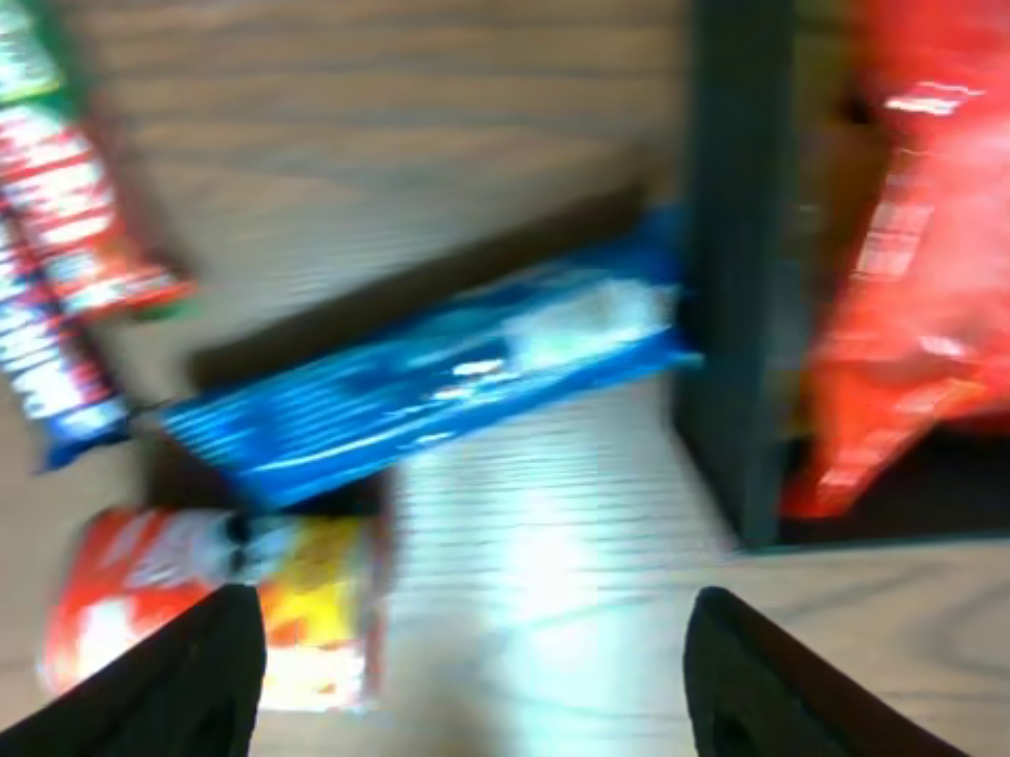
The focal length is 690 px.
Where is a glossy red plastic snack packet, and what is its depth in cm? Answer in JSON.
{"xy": [979, 316], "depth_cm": 17.0}
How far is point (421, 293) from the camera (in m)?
0.240
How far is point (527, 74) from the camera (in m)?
0.212
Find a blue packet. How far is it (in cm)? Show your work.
Location: (558, 333)
Opposite edges: (216, 466), (676, 284)
Size in the image = sqrt((676 - 216)**2 + (466 - 284)**2) = 495 px
Physical size ~ 16.0 cm
Depth = focal length * physical size / size in the image = 690 * 16.0 / 495 = 22.3 cm
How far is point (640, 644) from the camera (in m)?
0.304
